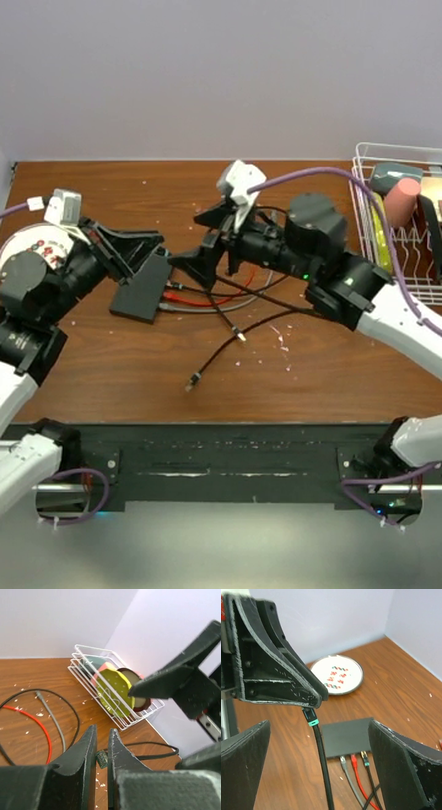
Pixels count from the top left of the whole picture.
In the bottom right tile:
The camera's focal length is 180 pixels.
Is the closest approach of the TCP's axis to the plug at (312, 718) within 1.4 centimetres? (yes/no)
no
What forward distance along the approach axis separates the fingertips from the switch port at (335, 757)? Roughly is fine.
About 12 centimetres.
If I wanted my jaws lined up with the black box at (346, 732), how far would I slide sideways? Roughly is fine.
That's 8 centimetres right.
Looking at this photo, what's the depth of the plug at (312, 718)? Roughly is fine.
Close to 19 centimetres.
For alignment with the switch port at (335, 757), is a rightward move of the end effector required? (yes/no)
yes
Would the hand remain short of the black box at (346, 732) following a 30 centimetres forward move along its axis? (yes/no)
no
